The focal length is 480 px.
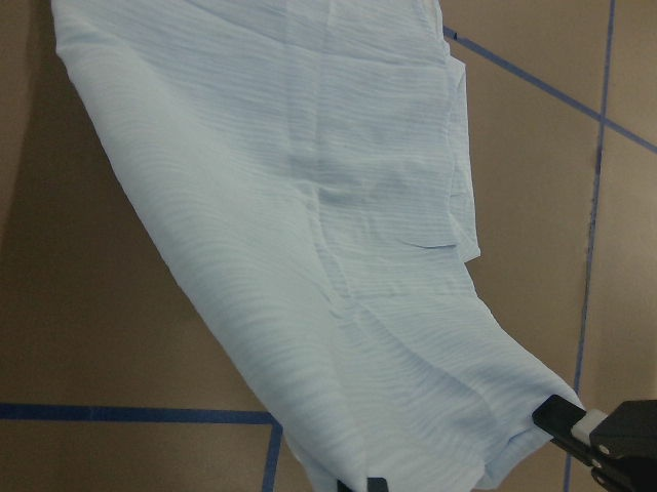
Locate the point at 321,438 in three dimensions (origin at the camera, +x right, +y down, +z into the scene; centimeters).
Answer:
(-0.3, 7.3, 18.3)

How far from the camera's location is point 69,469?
31.0 centimetres

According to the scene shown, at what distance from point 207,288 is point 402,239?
0.802ft

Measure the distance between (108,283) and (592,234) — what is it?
1.832 feet

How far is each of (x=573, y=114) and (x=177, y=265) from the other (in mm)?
551

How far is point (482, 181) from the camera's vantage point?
50.7 cm

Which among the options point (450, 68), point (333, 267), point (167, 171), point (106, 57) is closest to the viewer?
point (167, 171)

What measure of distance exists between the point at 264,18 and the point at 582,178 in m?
0.438

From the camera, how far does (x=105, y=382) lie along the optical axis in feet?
1.058

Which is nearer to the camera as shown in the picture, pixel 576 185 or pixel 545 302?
pixel 545 302

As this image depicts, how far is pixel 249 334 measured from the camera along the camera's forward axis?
0.663ft

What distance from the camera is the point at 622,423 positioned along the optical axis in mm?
272

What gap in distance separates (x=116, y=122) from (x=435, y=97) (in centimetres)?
30.5

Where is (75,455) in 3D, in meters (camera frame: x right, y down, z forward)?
(-0.166, 0.136, 0.312)

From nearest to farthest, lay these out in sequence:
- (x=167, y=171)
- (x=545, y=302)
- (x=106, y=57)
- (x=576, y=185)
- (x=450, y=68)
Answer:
(x=167, y=171) < (x=106, y=57) < (x=450, y=68) < (x=545, y=302) < (x=576, y=185)

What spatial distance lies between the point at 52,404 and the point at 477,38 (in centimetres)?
51.1

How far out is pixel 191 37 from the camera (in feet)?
1.133

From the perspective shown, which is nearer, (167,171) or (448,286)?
(167,171)

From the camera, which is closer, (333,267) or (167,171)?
(167,171)

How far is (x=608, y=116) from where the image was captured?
2.058 ft

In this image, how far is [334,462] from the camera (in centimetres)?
18.0

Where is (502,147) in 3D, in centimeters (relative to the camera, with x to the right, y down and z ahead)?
(19.0, -11.2, 52.4)

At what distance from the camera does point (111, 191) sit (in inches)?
12.91
